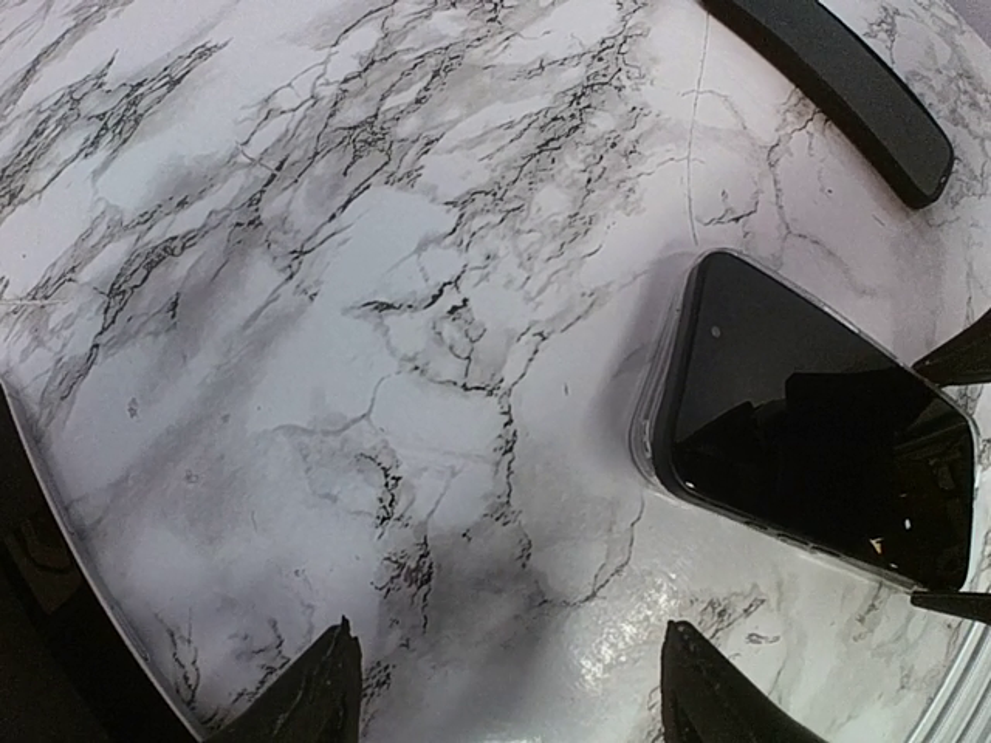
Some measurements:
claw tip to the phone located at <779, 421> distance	9 centimetres.
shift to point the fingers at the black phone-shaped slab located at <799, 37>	14 centimetres right and 16 centimetres up.
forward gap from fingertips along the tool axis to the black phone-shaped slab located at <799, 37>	17 centimetres.
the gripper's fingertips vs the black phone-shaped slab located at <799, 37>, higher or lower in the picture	Lower.
